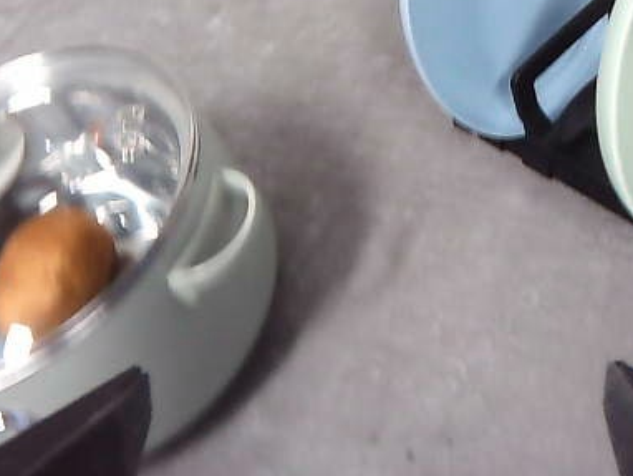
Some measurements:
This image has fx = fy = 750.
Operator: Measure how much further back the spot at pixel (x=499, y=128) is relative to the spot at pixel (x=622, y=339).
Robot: 2.6 inches
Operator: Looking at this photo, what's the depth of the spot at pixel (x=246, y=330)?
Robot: 18.1 inches
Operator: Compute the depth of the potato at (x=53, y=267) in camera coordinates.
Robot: 18.3 inches
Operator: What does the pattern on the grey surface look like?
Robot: It is a mottled grey with soft, uneven lighter and darker patches.
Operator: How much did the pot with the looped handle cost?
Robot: Can't tell from the photo.
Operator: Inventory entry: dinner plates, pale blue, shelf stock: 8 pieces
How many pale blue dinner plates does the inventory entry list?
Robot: The entry lists 8 pieces.
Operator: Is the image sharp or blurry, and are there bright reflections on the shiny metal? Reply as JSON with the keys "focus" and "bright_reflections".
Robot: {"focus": "blurry", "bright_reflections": true}
